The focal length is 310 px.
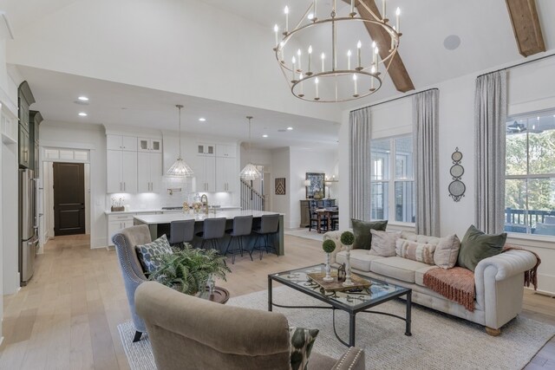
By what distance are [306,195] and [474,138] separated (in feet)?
22.7

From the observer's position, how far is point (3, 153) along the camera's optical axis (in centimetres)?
391

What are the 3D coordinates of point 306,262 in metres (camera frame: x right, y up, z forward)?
(0.55, -1.47, 5.81)

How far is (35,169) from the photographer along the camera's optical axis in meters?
5.54

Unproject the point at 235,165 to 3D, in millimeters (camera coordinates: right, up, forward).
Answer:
(-1296, 588, 9422)

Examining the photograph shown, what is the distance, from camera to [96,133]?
757cm

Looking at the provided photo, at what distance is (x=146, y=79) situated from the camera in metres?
4.43

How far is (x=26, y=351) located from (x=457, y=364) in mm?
3656

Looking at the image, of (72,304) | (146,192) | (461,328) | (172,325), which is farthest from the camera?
(146,192)

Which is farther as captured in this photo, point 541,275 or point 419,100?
point 419,100

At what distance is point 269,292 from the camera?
3.35 metres

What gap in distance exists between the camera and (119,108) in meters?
5.90

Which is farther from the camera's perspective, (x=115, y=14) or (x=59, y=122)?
(x=59, y=122)

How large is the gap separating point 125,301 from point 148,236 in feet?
3.71

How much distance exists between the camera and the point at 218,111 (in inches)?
227

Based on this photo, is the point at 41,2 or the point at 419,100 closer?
the point at 41,2

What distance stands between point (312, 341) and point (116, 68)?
4.41 meters

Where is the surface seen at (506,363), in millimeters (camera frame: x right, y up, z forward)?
(1839, -1432, 2451)

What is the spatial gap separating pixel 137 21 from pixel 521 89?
5.44 meters

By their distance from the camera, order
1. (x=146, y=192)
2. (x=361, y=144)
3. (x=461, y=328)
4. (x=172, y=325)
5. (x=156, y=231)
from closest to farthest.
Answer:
(x=172, y=325) → (x=461, y=328) → (x=156, y=231) → (x=361, y=144) → (x=146, y=192)

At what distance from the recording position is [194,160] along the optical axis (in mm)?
8641

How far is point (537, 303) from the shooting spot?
3.74 metres

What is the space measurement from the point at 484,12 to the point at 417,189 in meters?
2.73
